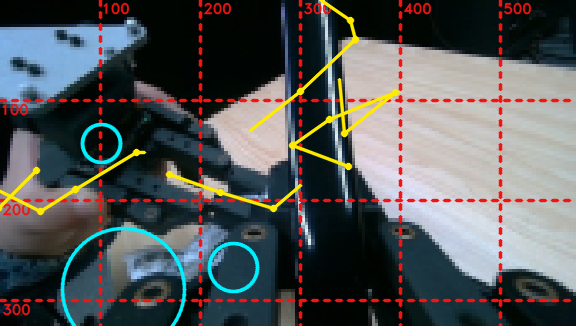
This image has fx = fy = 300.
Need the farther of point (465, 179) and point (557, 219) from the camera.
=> point (465, 179)
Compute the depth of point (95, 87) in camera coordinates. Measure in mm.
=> 133 millimeters
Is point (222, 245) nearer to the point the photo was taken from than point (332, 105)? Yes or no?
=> no
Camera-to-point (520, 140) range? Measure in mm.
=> 313 millimeters
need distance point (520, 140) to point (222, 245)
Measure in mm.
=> 329 millimeters
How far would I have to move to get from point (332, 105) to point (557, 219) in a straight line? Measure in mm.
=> 275 millimeters
